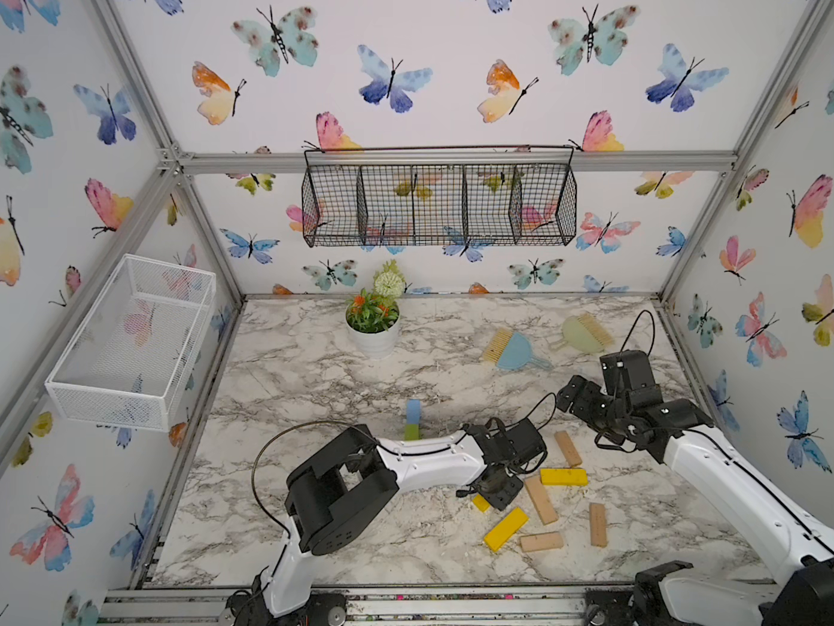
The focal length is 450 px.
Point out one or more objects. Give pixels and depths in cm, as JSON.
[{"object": "aluminium base rail", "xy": [399, 614], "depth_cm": 76.6}, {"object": "yellow block", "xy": [549, 475], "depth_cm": 90.8}, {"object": "potted plant white pot", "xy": [373, 317], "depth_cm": 97.6}, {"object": "yellow block", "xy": [505, 528], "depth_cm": 84.4}]
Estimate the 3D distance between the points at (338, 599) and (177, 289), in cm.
73.0
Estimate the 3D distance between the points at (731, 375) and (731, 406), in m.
0.071
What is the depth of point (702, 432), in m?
0.551
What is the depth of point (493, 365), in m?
1.090
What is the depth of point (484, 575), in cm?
80.3
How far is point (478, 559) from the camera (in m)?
0.817
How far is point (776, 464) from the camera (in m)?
0.861
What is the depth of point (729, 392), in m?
1.031
